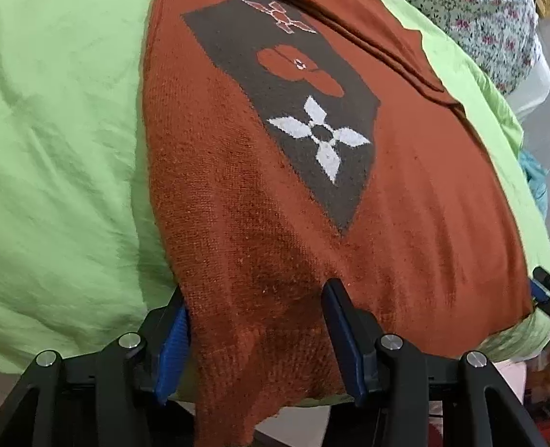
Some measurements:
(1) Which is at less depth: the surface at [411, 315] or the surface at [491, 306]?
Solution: The surface at [411, 315]
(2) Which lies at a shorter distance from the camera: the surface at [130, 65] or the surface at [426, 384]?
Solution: The surface at [426, 384]
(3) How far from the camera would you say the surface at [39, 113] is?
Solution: 8.6 cm
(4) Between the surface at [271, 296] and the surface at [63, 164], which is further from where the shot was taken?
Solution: The surface at [271, 296]
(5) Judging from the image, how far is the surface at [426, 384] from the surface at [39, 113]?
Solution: 15.8 cm
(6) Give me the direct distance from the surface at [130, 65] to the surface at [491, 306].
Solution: 33.7 cm
